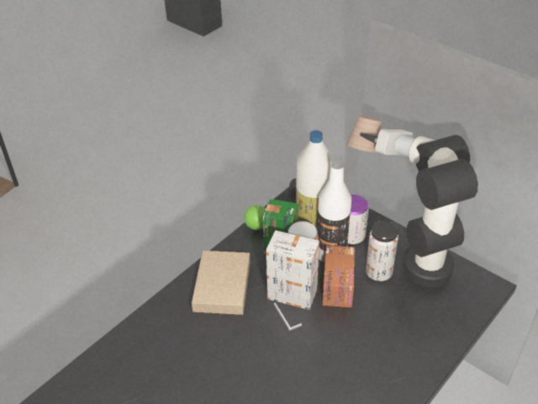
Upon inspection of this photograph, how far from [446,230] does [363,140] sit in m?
0.348

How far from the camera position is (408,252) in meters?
1.673

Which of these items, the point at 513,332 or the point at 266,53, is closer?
the point at 513,332

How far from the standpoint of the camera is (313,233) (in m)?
1.571

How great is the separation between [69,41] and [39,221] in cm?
154.1

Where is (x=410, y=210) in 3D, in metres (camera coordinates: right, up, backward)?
(0.447, -0.028, -2.175)

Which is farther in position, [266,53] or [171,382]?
[266,53]

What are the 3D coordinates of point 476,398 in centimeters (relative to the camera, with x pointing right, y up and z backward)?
(68.8, -65.1, -228.5)

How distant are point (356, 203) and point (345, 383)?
454mm

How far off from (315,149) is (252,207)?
273 mm

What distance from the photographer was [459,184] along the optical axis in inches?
56.83

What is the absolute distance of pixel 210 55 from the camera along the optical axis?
3.931 metres

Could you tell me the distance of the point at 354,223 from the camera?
1.688m

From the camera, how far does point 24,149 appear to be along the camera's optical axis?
3.316m

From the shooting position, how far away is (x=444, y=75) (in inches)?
71.48

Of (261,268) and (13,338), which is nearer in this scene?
(261,268)

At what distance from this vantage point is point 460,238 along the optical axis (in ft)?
5.134
